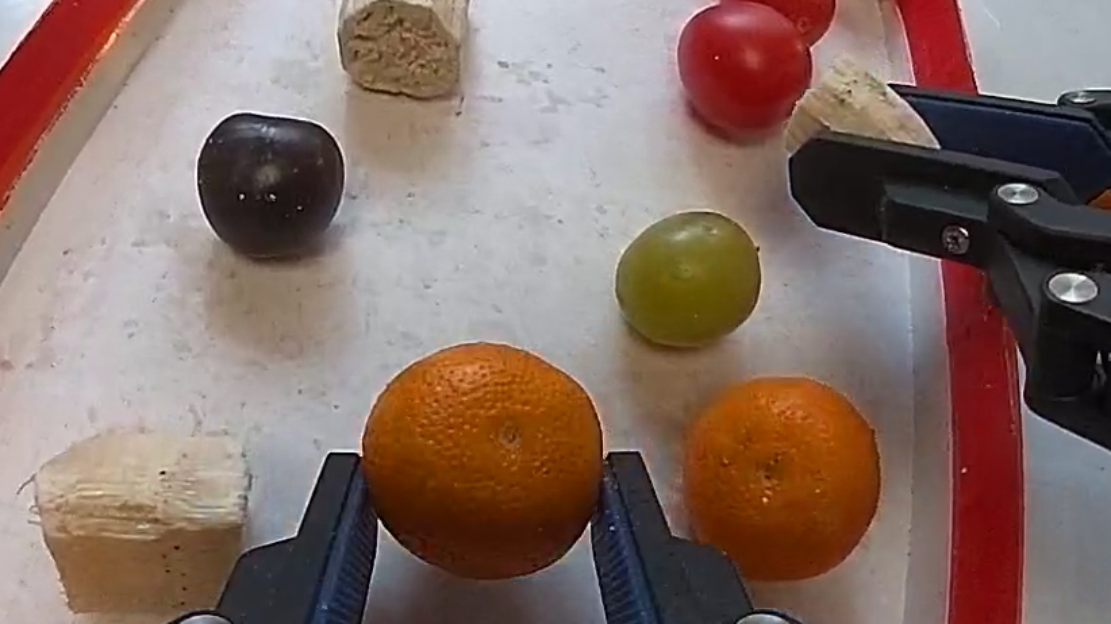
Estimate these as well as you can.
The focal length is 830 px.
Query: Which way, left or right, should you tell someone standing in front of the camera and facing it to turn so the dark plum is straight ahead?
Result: right
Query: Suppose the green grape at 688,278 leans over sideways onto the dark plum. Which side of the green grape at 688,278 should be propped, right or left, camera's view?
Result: left
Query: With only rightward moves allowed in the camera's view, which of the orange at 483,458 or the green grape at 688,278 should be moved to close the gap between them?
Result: the orange
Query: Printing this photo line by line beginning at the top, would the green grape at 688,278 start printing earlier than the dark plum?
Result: no
